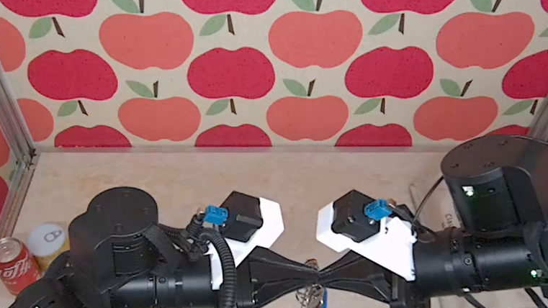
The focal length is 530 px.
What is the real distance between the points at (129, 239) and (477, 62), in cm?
95.7
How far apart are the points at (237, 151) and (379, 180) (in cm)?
34.1
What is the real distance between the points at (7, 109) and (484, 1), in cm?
101.6
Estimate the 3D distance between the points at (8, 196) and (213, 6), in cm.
64.8
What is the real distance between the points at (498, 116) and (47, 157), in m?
1.052
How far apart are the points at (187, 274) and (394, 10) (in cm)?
78.3
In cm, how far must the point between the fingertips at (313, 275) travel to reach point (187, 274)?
12.9
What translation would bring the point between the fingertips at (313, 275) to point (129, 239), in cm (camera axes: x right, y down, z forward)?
-15.8, -4.4, -11.1
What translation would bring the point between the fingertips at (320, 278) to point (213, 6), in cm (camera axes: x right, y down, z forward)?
-14.1, -45.5, 49.2
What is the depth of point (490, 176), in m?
0.370
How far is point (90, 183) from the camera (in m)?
1.186
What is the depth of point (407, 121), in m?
1.223
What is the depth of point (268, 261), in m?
0.499
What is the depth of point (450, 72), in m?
1.122
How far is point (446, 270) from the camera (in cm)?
43.3
